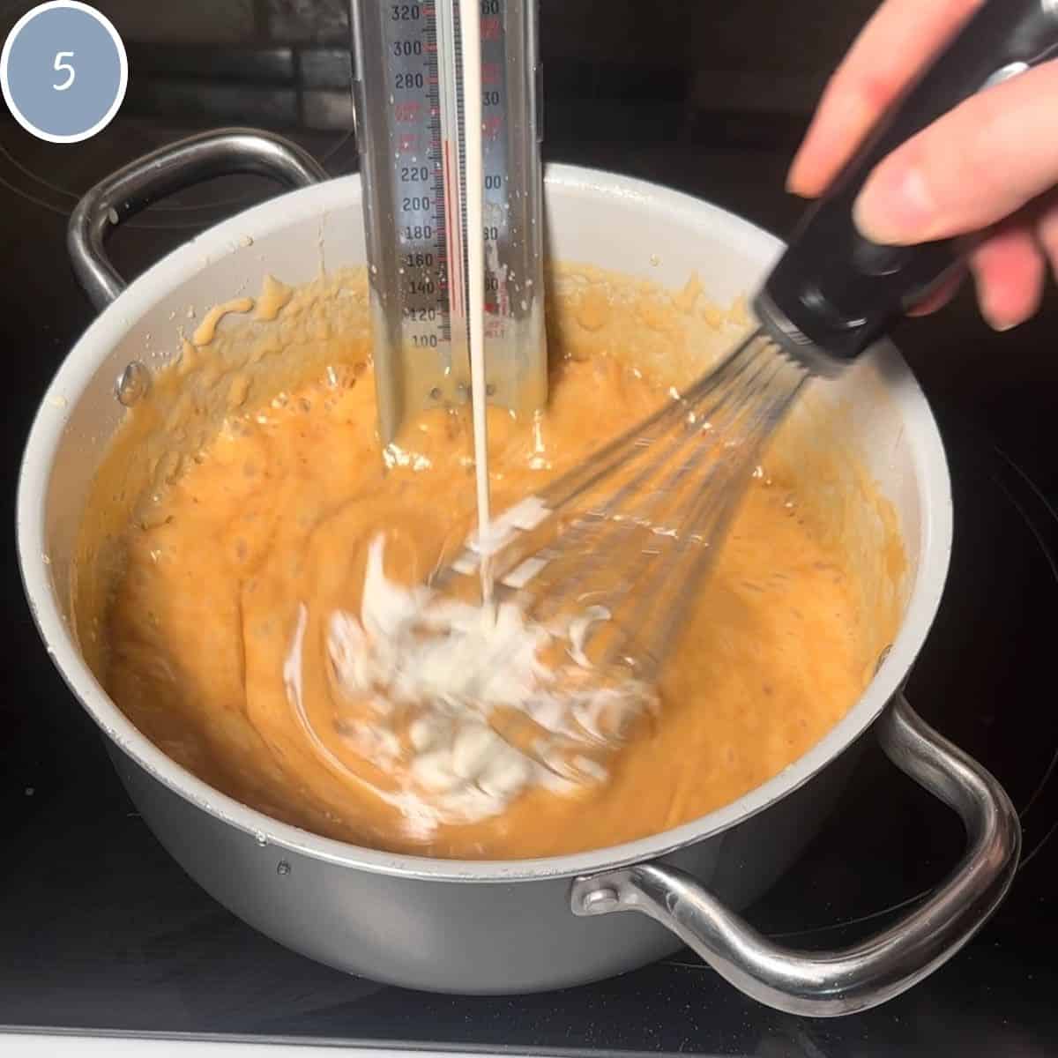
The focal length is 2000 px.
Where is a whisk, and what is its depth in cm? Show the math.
Location: (641, 517)
Edge pixels: (536, 621), (790, 358)
Size in the image = √((790 − 536)² + (621 − 358)²) = 366 px
Physical size ≈ 11.0 cm
Distance from the camera = focal length × physical size / size in the image = 2000 × 11.0 / 366 = 60.1 cm
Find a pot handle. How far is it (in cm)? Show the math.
Location: (869, 956)
Edge pixels: (577, 914), (1019, 835)
Size in the image = √((1019 − 577)² + (914 − 835)²) = 449 px
Physical size ≈ 10.4 cm
Distance from the camera = focal length × physical size / size in the image = 2000 × 10.4 / 449 = 46.3 cm
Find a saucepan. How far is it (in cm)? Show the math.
Location: (544, 892)
Edge pixels: (70, 248), (899, 988)
Size in the image = √((899 − 70)² + (988 − 248)²) = 1111 px
Physical size ≈ 27.9 cm
Distance from the camera = focal length × physical size / size in the image = 2000 × 27.9 / 1111 = 50.2 cm
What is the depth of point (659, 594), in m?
0.60
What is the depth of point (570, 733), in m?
0.57
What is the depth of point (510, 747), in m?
0.56
